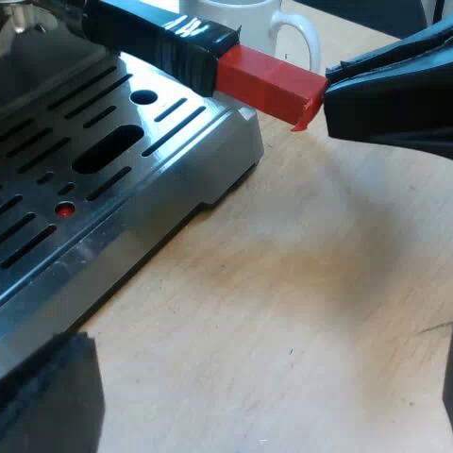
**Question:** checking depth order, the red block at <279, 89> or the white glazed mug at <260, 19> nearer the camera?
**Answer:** red block

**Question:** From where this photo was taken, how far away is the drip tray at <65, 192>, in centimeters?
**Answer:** 33.2

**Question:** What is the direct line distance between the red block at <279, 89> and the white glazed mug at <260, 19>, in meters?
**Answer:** 0.229

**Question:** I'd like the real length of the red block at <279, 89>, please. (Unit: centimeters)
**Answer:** 4.6

